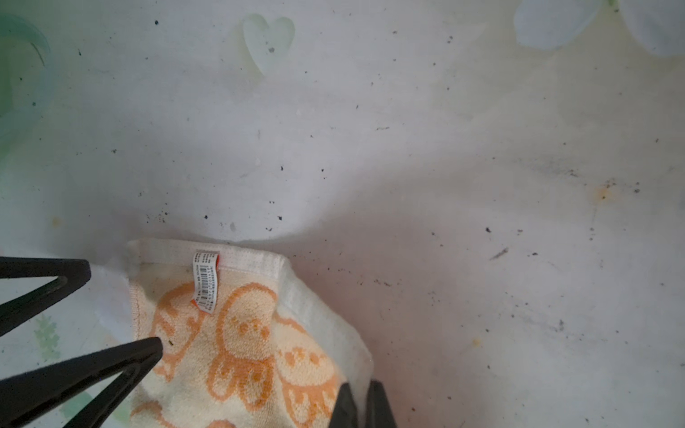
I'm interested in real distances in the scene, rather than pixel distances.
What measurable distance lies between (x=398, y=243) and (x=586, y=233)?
101mm

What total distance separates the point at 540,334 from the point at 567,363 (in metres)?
0.021

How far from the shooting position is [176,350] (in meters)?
0.203

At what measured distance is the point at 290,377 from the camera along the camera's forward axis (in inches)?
7.14

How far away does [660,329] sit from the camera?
5.77 inches

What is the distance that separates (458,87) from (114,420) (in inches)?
12.53

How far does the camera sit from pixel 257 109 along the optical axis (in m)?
0.194

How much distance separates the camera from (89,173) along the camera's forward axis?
0.224 metres

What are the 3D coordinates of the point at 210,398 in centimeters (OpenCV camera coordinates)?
(-8.4, 11.1, 19.6)

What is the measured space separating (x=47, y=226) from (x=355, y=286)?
23.0 cm

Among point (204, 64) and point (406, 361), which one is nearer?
point (406, 361)

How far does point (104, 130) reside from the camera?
22.0 cm

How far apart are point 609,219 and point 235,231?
217mm

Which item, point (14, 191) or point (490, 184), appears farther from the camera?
point (14, 191)

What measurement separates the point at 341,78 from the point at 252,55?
0.192 ft

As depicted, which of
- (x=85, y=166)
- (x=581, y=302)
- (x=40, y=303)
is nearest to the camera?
(x=581, y=302)

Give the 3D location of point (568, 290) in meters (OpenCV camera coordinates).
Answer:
(0.125, 0.040, 0.157)

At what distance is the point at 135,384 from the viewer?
0.544 feet

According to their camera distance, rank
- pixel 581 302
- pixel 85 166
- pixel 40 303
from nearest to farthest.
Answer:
pixel 581 302
pixel 40 303
pixel 85 166

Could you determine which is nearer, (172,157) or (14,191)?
(172,157)

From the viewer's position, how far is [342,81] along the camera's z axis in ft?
0.597

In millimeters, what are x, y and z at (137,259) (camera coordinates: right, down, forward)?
(-139, 30, 216)

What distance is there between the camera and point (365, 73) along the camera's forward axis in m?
0.179
